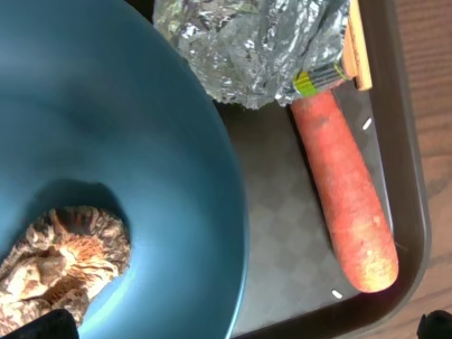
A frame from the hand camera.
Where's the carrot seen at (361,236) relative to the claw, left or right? Right, as far as I can tell.
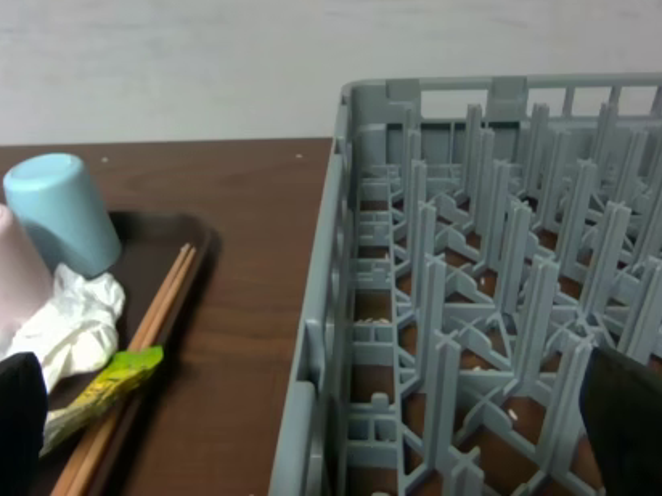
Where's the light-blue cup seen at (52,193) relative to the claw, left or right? Left, as far as I can tell.
